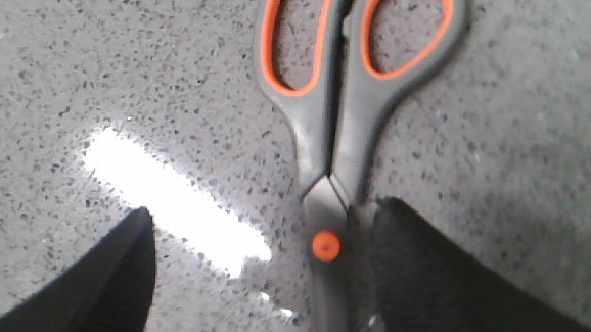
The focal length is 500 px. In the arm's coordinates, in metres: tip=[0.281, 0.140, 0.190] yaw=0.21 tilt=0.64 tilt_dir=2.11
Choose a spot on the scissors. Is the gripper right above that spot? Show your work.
Scissors: pixel (346, 89)
Spot straight below the gripper: (313, 235)
Gap right in the picture: about 0.015 m
Gap up in the picture: about 0.052 m
Picture right, in the arm's axes = (cos(yaw), sin(yaw)) = (cos(0.21), sin(0.21)) = (0.978, 0.208)
Picture up, in the arm's axes = (-sin(yaw), cos(yaw)) = (-0.208, 0.978)
Move = gap right * picture right + gap up * picture up = 0.015 * (0.978, 0.208) + 0.052 * (-0.208, 0.978) = (0.004, 0.054) m
Target = tip + move = (0.281, 0.140) + (0.004, 0.054) = (0.285, 0.194) m
Distance to move = sqrt(0.004^2 + 0.054^2) = 0.054 m
Lined up (within 0.02 m)? 0.054 >= 0.02, so no
